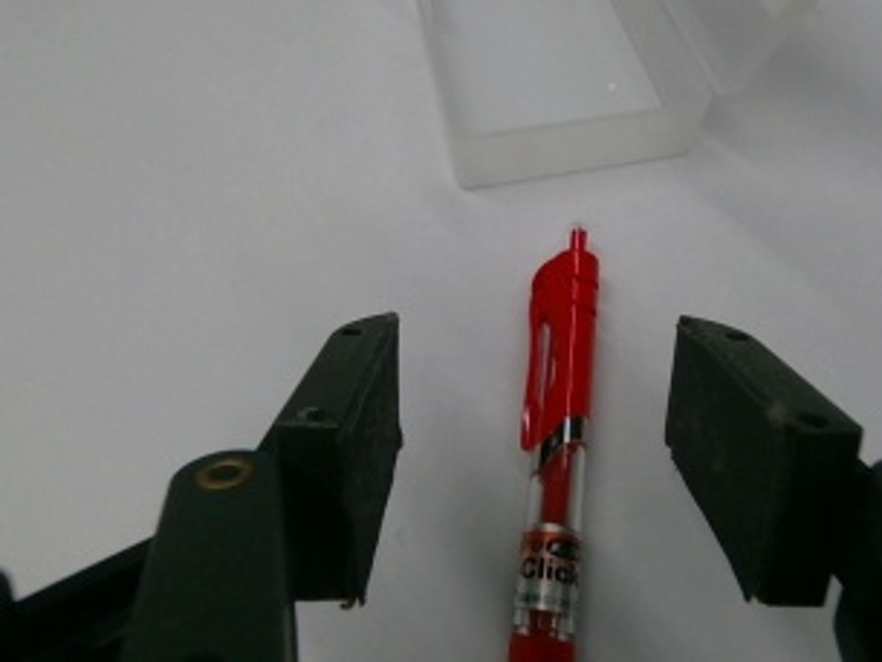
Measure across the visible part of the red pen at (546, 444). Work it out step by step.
Actual size ≈ 1.3 cm
Edge pixels: (520, 443), (581, 447)
Apparent size = √((581 − 520)² + (447 − 443)²) = 61 px
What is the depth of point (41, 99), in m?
0.206
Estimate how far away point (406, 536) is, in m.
0.131
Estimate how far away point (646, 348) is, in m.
0.151
